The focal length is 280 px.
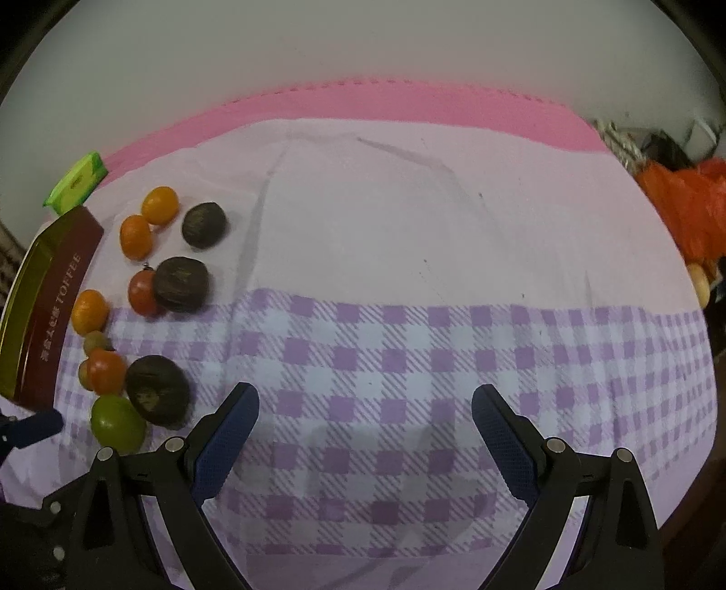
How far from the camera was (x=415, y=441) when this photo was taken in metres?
0.12

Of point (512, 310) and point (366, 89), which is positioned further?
point (366, 89)

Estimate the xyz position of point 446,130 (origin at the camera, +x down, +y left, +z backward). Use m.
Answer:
(-0.194, -0.090, -0.252)

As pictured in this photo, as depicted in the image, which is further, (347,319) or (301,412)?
(347,319)

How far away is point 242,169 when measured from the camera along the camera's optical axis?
8.96 inches

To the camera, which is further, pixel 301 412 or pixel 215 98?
pixel 215 98

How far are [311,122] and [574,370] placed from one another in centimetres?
33.1

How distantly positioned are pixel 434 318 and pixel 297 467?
10.7cm

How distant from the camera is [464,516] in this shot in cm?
10.4

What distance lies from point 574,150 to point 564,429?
0.36 meters

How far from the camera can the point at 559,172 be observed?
22.4 centimetres

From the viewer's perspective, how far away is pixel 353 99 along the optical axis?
29.4 centimetres

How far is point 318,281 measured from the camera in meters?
0.16

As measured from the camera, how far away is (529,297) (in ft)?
0.51

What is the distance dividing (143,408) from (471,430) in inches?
6.94

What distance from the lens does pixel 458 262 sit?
169 mm

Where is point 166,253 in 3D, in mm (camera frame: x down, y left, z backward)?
(-46, 164, -187)
